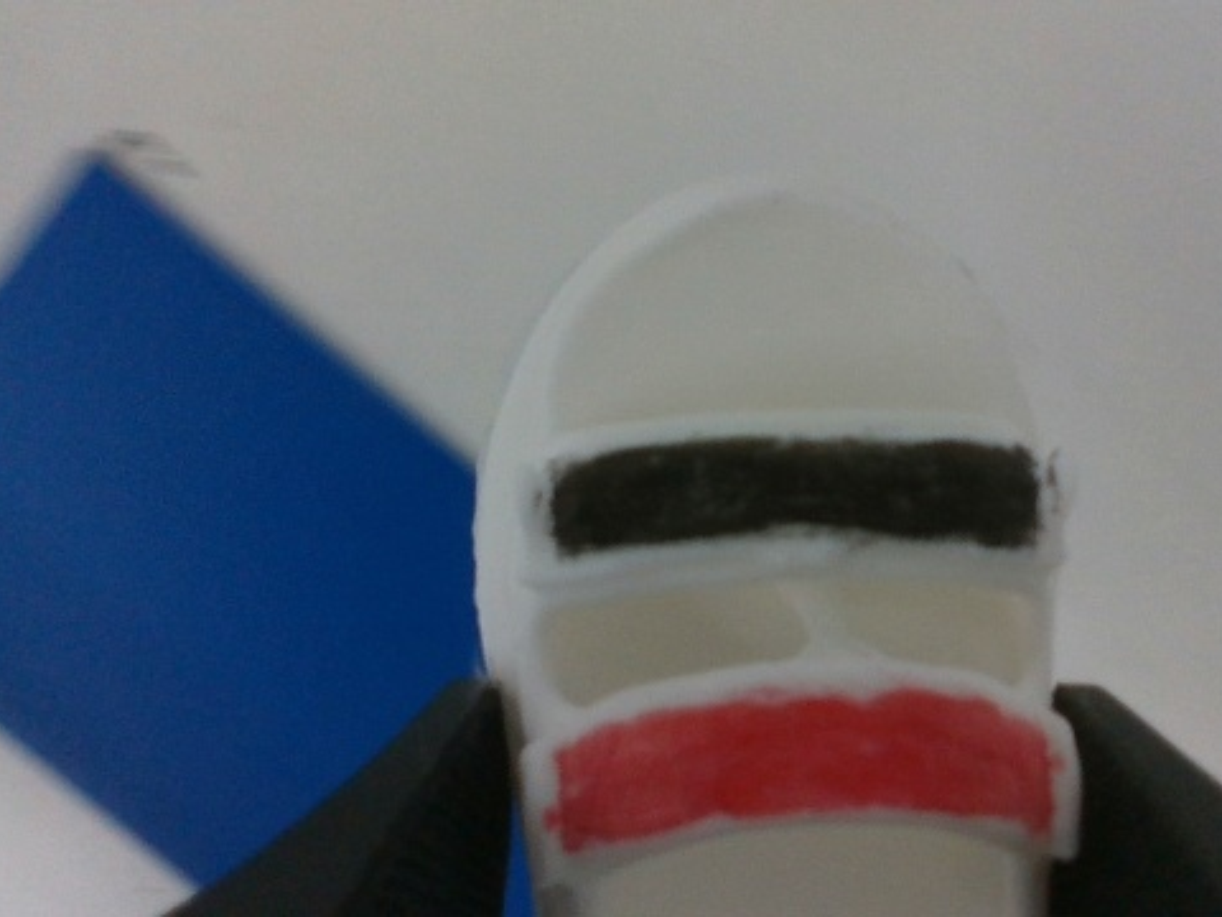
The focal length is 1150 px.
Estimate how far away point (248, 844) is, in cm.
22.5
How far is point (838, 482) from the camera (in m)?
0.093
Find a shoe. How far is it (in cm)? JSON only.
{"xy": [780, 635], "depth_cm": 9.3}
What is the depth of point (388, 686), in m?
0.222
